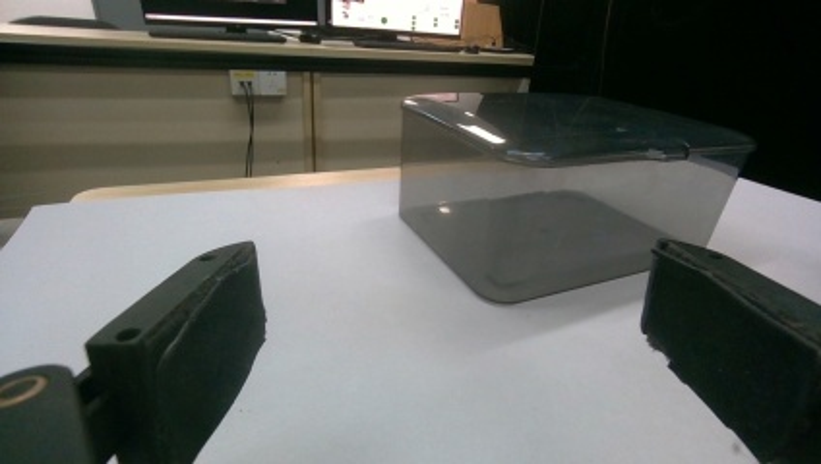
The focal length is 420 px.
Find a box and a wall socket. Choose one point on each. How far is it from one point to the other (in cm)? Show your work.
Box: pixel (554, 178), depth ≈ 23.6 cm
Wall socket: pixel (266, 82), depth ≈ 133.3 cm
Difference across the image ≈ 70.0 cm
Depth difference = 133.3 − 23.6 = 109.7 cm
Straight-line distance = √(difference across the image² + depth difference²) = √(70.0² + 109.7²) = 130.1 cm
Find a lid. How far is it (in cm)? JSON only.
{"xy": [543, 130], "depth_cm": 26.4}
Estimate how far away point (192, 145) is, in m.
1.34
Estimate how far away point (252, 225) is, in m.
0.34
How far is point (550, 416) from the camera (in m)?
0.19
